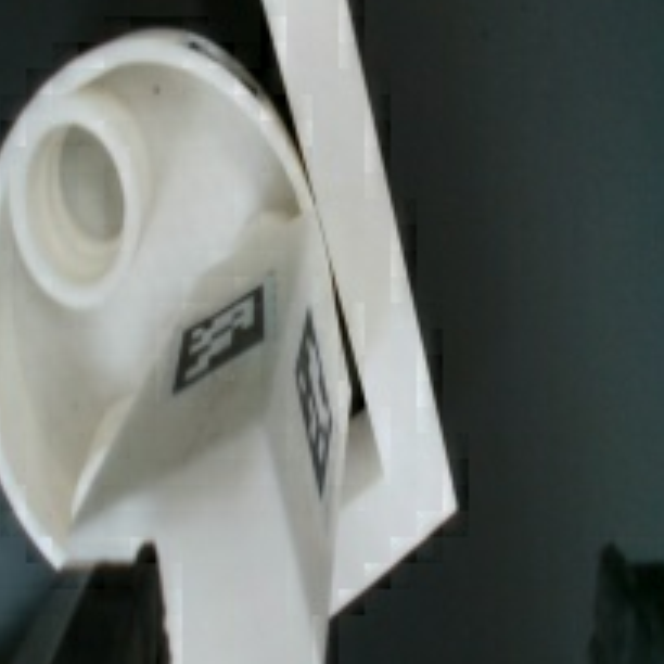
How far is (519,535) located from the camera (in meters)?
0.216

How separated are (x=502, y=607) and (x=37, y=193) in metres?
0.196

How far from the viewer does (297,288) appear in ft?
0.386

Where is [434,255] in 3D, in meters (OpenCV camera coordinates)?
(0.037, -0.016, 0.185)

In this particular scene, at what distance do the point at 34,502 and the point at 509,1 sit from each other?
0.172 m

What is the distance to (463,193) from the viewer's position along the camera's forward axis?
18.2cm

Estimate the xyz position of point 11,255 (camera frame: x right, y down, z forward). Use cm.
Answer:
(-9.4, -1.3, 15.3)

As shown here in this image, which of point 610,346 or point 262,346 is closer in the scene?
point 262,346

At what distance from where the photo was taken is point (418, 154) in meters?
0.177

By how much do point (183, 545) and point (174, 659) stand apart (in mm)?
14

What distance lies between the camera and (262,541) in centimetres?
9.3

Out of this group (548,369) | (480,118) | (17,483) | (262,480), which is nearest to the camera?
(262,480)

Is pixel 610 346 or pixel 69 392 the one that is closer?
pixel 69 392

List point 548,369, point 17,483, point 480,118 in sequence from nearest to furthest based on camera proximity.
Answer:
point 17,483 < point 480,118 < point 548,369

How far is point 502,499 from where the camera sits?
21.1 cm

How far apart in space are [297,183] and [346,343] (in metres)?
0.040

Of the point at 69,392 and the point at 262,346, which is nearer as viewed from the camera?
the point at 262,346

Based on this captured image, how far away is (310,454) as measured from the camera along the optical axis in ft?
0.366

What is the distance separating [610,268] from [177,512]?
17.3cm

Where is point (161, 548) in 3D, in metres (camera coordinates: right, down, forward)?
(-0.030, 0.021, 0.091)

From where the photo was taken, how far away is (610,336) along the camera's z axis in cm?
20.2

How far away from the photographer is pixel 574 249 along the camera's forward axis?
0.630 ft

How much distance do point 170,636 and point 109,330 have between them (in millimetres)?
88
